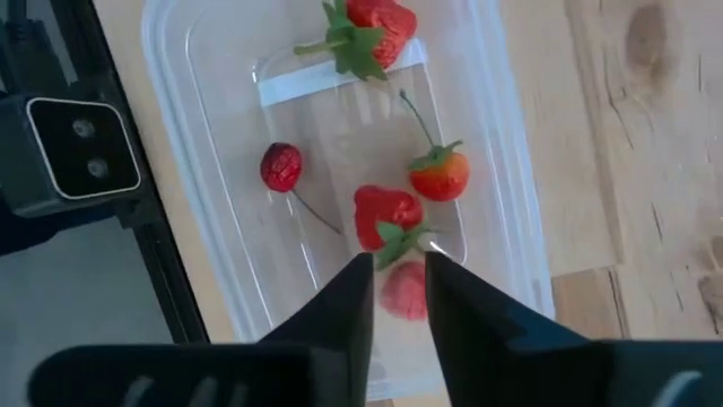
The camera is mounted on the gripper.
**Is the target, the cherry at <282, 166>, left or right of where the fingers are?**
left

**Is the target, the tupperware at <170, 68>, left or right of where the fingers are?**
left

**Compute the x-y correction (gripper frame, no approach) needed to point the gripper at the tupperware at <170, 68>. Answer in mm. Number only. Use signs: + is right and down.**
-116, -56

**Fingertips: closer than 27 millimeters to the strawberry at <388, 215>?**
No.

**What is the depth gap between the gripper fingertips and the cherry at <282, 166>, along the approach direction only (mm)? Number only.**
76

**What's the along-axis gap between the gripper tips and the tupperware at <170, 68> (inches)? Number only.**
4.3

